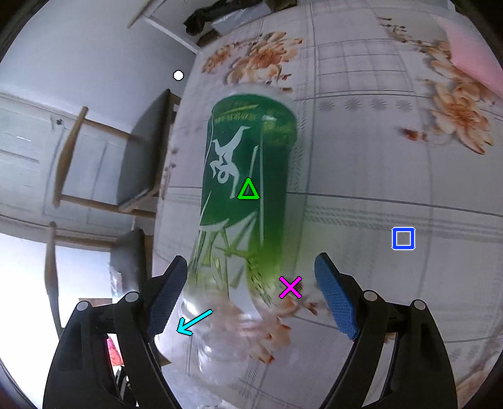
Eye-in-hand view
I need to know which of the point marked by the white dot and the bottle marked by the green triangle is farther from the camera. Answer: point marked by the white dot
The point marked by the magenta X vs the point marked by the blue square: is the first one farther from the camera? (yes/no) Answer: Yes.
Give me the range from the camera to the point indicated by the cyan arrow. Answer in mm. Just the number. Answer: 201
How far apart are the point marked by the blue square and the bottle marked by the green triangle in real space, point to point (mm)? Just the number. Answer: 109
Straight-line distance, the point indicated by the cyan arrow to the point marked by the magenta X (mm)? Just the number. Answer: 166
